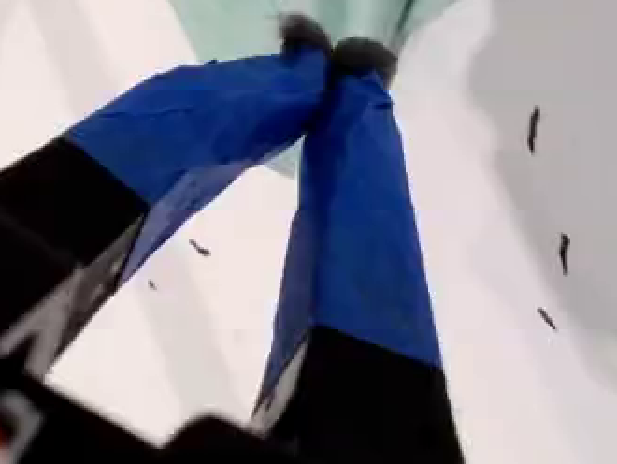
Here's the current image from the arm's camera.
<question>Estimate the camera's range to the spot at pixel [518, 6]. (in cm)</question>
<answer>23.2</answer>
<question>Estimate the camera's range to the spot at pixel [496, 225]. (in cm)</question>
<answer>24.5</answer>
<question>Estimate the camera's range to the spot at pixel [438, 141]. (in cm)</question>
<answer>25.5</answer>
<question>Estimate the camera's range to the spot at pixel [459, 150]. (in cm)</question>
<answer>25.0</answer>
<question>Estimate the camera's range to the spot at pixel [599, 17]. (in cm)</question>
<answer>21.4</answer>
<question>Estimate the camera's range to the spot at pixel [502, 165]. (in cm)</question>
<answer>24.1</answer>
